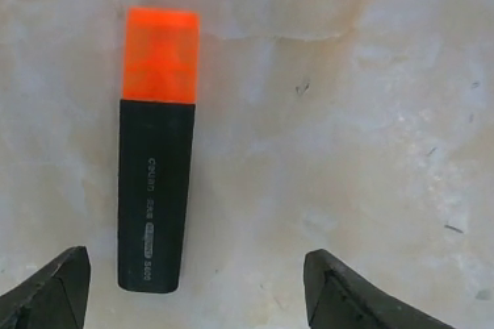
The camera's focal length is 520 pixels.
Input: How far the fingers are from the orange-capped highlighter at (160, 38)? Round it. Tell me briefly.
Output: Approximately 0.08 m.
